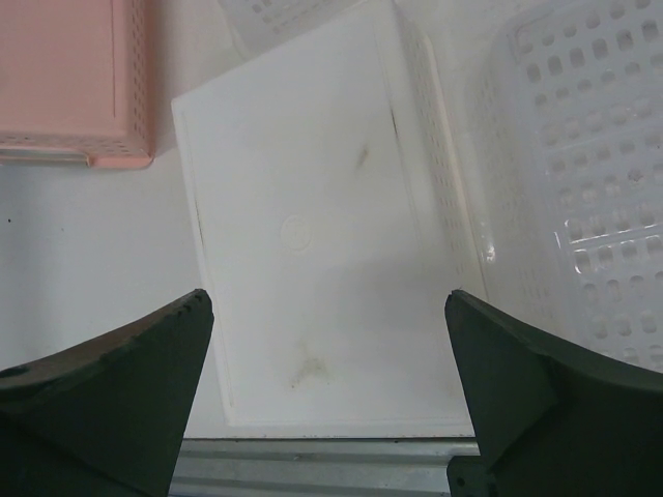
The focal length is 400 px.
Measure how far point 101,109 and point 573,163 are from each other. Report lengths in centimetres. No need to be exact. approx 39 cm
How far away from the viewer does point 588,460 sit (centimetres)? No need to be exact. 7 cm, roughly.
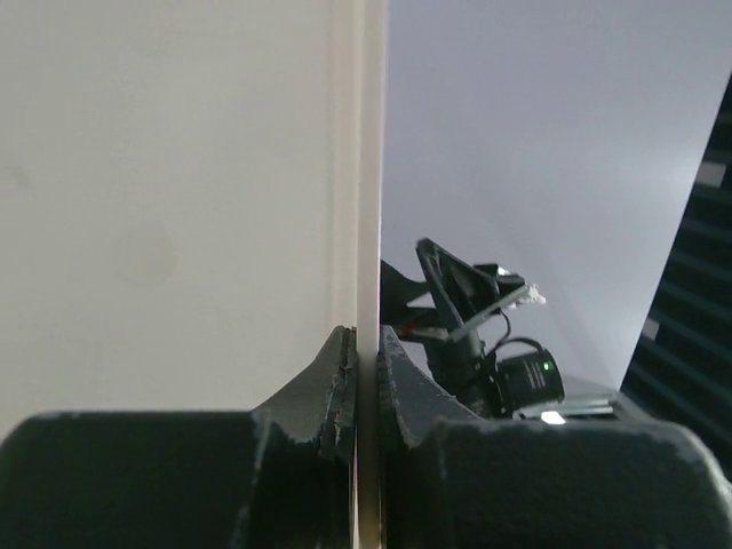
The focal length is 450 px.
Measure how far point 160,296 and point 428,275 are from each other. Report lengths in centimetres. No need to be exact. approx 23 cm
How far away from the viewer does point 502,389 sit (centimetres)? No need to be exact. 44 cm, roughly.
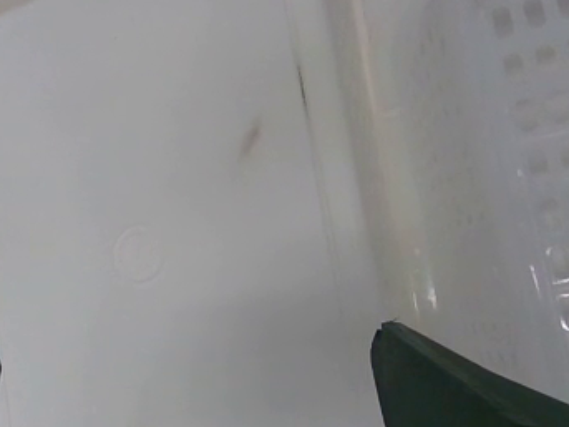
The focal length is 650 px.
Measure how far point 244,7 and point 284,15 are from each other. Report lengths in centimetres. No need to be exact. approx 2 cm
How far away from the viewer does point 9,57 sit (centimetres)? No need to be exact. 30 cm, roughly.
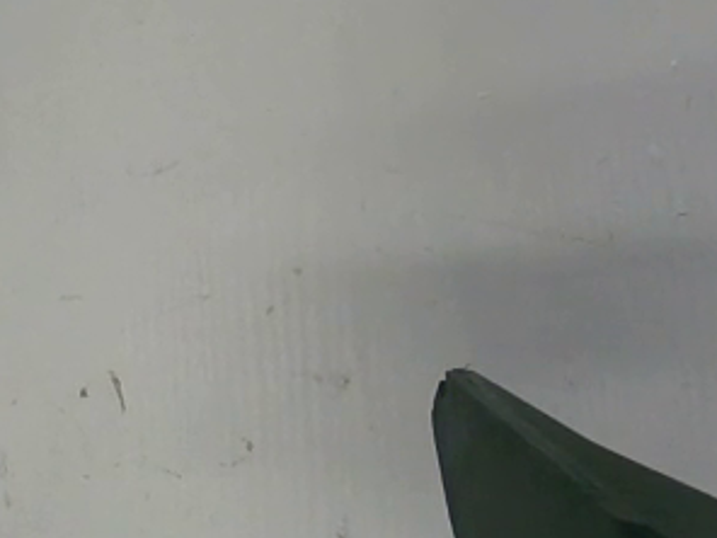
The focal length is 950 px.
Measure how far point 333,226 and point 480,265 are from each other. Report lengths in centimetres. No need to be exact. approx 5 cm
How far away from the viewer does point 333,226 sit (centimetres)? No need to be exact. 31 cm, roughly.
